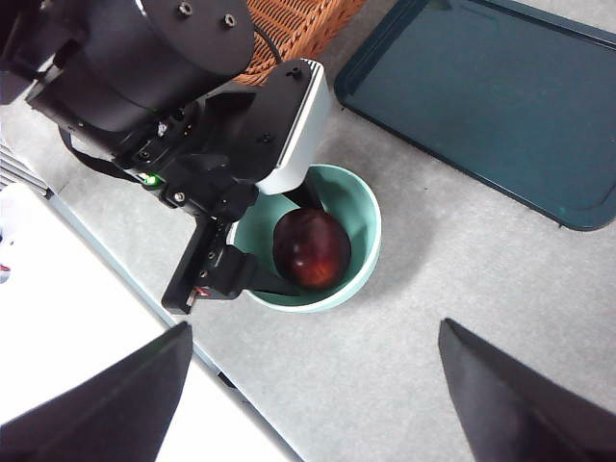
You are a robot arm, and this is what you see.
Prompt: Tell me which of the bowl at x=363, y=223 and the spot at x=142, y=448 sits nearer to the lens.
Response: The spot at x=142, y=448.

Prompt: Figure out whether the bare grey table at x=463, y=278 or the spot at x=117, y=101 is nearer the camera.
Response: The spot at x=117, y=101.

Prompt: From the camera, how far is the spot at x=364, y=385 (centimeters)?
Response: 32.7cm.

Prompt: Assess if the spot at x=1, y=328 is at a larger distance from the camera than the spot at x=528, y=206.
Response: Yes.

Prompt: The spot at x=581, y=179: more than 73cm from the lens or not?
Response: No.

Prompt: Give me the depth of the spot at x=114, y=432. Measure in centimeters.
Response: 8.4cm.

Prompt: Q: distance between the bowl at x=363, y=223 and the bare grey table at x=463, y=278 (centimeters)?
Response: 8.7cm.

